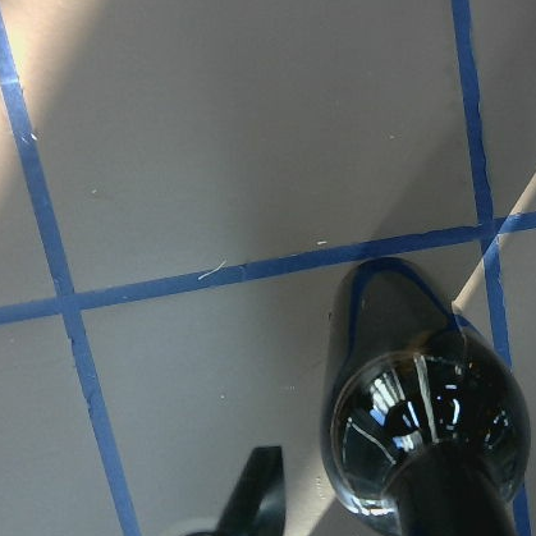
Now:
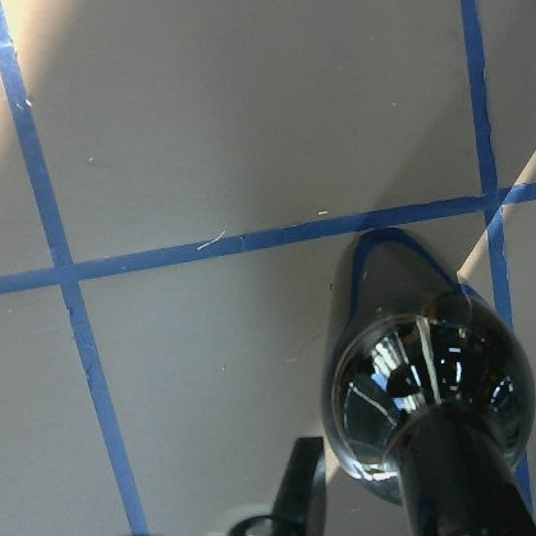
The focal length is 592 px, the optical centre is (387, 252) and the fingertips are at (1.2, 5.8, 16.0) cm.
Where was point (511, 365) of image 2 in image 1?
[506, 400]
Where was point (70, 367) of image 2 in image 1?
[71, 396]
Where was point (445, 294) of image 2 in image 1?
[441, 330]
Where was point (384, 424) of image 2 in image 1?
[383, 461]
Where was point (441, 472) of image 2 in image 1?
[437, 511]
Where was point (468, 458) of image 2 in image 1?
[464, 496]
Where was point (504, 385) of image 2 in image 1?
[500, 420]
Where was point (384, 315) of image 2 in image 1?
[382, 351]
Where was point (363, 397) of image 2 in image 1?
[362, 433]
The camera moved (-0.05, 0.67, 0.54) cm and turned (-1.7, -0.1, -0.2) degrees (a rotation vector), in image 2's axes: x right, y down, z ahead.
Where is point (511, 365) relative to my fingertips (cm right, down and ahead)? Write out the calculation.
Same point in image 1: (506, 400)
Lens distortion: small
Without the rotation = (506, 400) rotated by (1.7, 0.1, 0.2) degrees = (506, 382)
Shift in y = 382 - 365 = 17 px
Pixels from centre = 382 - 252 = 130 px
Depth = (focal length × move down - pixels from centre × move ahead) / shift = (592 × 0.67 - 130 × 0.54) / 17 = (396.64 - 70.2) / 17 = 326.44 / 17 = 19.2 cm
Right of the camera = (x - centre x) × depth / focal length = (511 - 387) × 19.2 / 592 = 4.0 cm
Down from the camera = (y - centre y) × depth / focal length = (365 - 252) × 19.2 / 592 = 3.7 cm
From the fingertips = (right, down, depth) - fingertips = (4.0, 3.7, 19.2) - (1.2, 5.8, 16.0) = (2.8, -2.1, 3.2) cm
Would the fingertips close on that exact spot? no
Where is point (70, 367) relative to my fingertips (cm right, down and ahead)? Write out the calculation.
Same point in image 1: (71, 396)
Lens distortion: small
Without the rotation = (71, 396) rotated by (1.7, 0.1, 0.2) degrees = (74, 376)
Shift in y = 376 - 367 = 9 px, too small to triangulate
Estimated depth ≈ 34.1 cm
Right of the camera = (x - centre x) × depth / focal length = (70 - 387) × 34.1 / 592 = -18.3 cm
Down from the camera = (y - centre y) × depth / focal length = (367 - 252) × 34.1 / 592 = 6.6 cm
From the fingertips = (right, down, depth) - fingertips = (-18.3, 6.6, 34.1) - (1.2, 5.8, 16.0) = (-19.5, 0.8, 18.1) cm
Would the fingertips close on that exact spot? no
